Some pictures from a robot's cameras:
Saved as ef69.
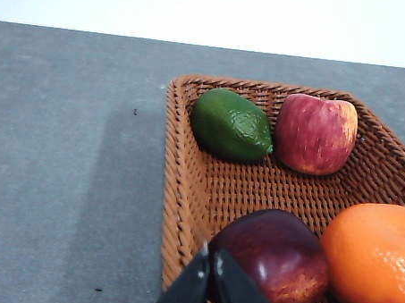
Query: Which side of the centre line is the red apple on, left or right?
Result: right
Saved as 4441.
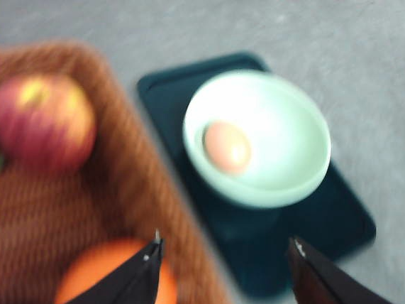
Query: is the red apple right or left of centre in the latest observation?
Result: left
